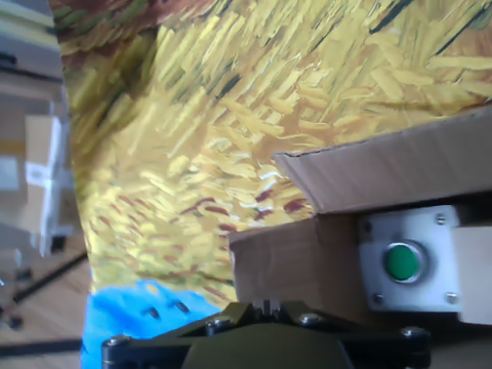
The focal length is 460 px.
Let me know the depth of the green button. 309 mm
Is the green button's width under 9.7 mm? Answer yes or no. no
